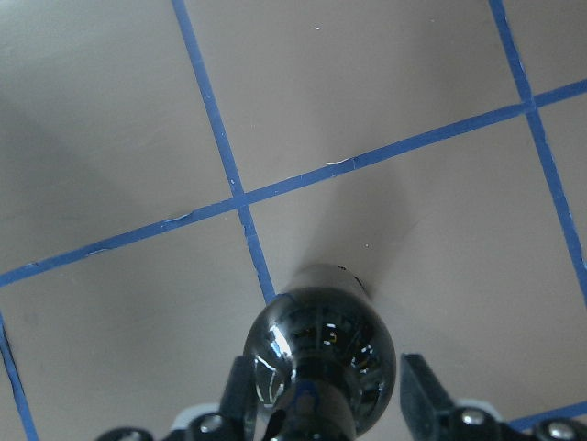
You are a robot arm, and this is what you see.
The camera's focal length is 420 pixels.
The camera sees the surface at 94,259 at a depth of 366 mm.
Between the surface at 410,194 and the surface at 407,381, the lens is nearest to the surface at 407,381.
The distance between the lens and the surface at 361,307 is 198 mm.
The distance from the surface at 94,259 to the surface at 371,34 is 299 mm.
The photo places the surface at 192,144 at a depth of 356 mm.
In camera coordinates, the surface at 371,34 has a depth of 341 mm.
The camera sees the surface at 203,237 at a depth of 356 mm.
